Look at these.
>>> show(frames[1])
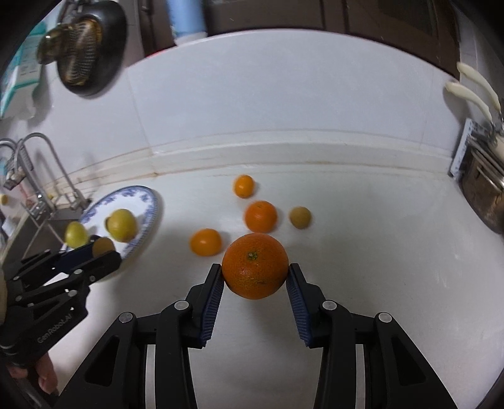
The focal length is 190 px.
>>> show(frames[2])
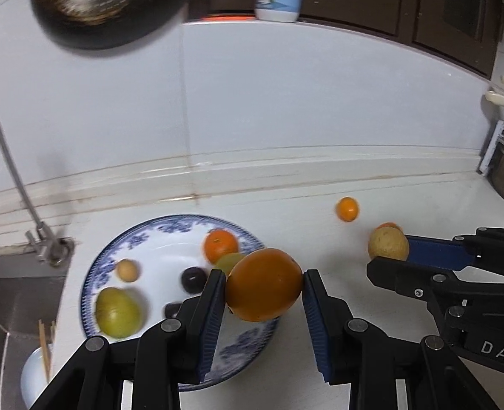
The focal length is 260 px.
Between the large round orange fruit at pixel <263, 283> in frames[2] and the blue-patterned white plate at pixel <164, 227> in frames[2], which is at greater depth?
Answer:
The blue-patterned white plate.
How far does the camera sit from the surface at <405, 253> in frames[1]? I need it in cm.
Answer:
19.0 centimetres.
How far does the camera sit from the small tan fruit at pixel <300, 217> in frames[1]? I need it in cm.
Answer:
22.6 centimetres.
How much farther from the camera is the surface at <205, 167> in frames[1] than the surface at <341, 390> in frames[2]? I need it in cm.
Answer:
18.8 centimetres.
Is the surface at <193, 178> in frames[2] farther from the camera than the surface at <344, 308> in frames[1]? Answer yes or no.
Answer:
Yes.
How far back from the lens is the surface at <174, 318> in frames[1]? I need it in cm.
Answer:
6.7 centimetres.
